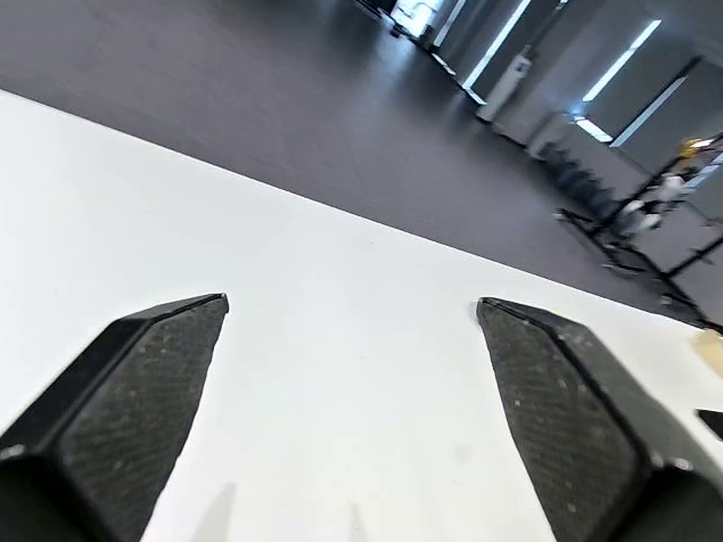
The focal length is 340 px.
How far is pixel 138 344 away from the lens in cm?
6.3

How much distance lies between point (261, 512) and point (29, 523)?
0.18 metres

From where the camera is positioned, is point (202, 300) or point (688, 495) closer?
point (688, 495)

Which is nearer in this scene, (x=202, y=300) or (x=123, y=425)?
(x=123, y=425)

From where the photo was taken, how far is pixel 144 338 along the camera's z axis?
0.211 ft

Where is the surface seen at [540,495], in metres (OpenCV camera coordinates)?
(0.036, 0.046, 0.068)

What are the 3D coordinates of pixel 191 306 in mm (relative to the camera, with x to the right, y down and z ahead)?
(-41, 9, 84)

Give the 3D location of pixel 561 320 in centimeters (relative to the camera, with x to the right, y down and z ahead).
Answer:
(4.1, 1.0, 7.0)

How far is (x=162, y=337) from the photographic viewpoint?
70 millimetres

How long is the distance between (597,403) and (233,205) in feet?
1.27

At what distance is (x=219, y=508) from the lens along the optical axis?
7.18 inches

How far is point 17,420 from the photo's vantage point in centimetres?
4.8

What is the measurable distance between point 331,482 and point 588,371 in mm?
210

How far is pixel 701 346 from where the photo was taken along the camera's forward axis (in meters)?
0.81

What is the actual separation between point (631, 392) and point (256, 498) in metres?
0.21

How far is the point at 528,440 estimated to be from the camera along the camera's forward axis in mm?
72

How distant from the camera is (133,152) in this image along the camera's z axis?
0.36 metres

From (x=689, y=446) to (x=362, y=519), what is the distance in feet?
0.71

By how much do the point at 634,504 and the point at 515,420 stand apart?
1.33 inches

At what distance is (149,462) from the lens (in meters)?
0.07
